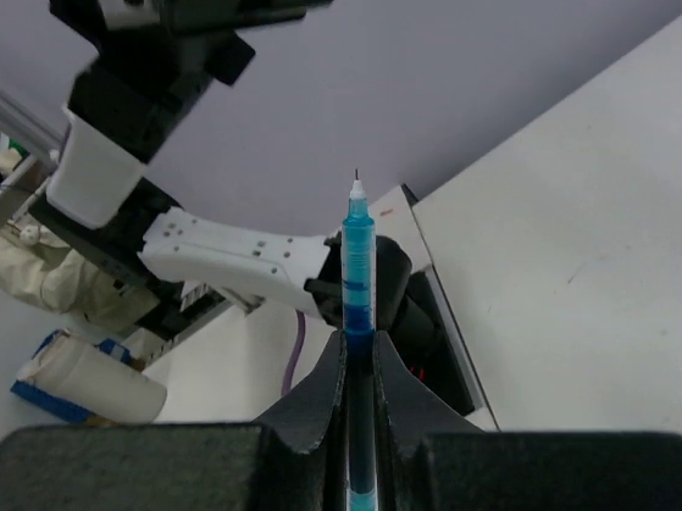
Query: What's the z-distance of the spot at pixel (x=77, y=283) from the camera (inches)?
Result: ~57.4 inches
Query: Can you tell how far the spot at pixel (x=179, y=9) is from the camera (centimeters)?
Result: ~14.4 centimeters
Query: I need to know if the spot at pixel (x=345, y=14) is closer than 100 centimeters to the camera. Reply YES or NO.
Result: YES
